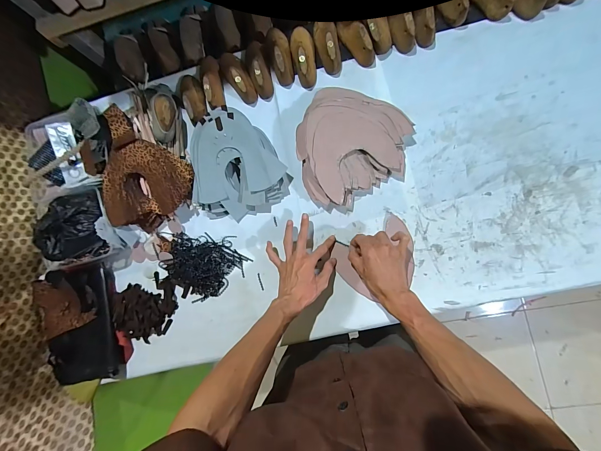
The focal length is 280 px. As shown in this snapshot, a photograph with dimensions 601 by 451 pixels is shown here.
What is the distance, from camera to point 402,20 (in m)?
0.57

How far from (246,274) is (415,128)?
488mm

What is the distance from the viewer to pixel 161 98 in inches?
24.54

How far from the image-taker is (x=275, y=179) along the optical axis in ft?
1.95

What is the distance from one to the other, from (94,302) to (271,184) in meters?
0.49

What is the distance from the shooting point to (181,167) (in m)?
0.62

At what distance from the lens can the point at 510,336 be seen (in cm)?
124.9

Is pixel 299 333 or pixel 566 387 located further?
pixel 566 387

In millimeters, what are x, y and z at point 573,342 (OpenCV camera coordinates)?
(1140, 490, 1166)

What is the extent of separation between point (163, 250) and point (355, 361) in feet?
1.56

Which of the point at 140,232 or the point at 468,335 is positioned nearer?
the point at 140,232

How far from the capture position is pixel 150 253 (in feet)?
2.15

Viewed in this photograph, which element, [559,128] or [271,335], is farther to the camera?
[559,128]

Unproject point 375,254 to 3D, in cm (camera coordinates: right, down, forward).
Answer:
(13.2, 5.2, 49.0)

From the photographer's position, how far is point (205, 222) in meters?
0.66

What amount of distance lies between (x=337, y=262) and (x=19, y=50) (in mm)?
1058

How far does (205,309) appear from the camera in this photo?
628 millimetres

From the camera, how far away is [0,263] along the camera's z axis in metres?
0.63

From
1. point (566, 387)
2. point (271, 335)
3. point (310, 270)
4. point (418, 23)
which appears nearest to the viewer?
point (271, 335)

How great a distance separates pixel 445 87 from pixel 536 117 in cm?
19.0

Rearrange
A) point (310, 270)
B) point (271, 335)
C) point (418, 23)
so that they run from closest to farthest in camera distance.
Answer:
point (271, 335)
point (310, 270)
point (418, 23)

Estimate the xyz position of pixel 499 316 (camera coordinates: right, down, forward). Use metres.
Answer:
(0.913, 0.420, 1.279)

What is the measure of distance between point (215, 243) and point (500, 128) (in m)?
0.66
